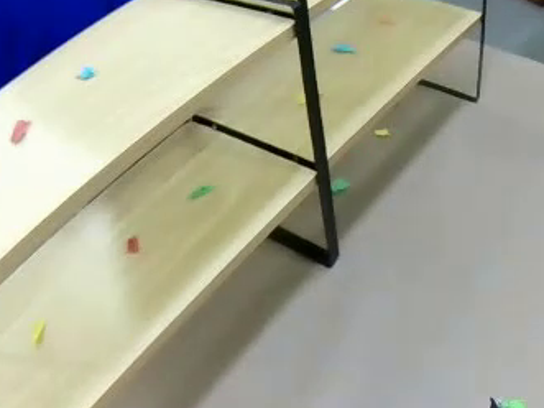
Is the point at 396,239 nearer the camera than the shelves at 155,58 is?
No.

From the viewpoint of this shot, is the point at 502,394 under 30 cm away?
No.

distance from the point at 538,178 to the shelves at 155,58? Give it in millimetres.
The actual distance between the point at 538,178 and the shelves at 155,58 is close to 573 mm.

